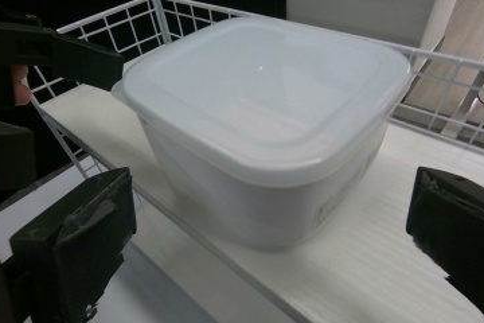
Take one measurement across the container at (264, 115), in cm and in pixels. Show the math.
Real size: about 13.2 cm
Edges: (188, 197), (317, 28)
Size in the image = sqrt((317 - 188)^2 + (197 - 28)^2) = 213 px
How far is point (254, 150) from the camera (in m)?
0.11
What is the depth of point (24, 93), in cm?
17.1
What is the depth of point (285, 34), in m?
0.18
